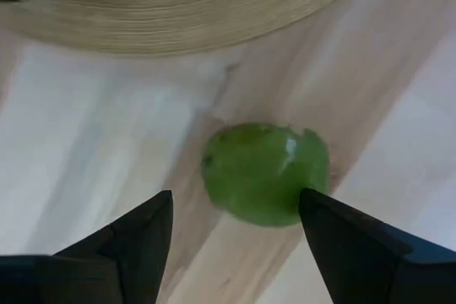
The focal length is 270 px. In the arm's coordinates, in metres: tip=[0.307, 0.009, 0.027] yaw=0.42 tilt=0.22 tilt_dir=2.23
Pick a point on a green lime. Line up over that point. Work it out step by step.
Green lime: pixel (265, 161)
Going straight down, the gripper lands at: (235, 196)
Gap right in the image ~ 0.013 m
Gap up in the image ~ 0.016 m
Image right, in the arm's axes = (cos(yaw), sin(yaw)) = (cos(0.42), sin(0.42)) = (0.913, 0.408)
Image up, in the arm's axes = (-sin(yaw), cos(yaw)) = (-0.408, 0.913)
Move = gap right * image right + gap up * image up = 0.013 * (0.913, 0.408) + 0.016 * (-0.408, 0.913) = (0.005, 0.020) m
Goal = tip + move = (0.307, 0.009) + (0.005, 0.020) = (0.312, 0.029) m
Distance to move = sqrt(0.005**2 + 0.020**2) = 0.021 m
Lined up before the move (within 0.02 m)? 0.021 >= 0.02, so no
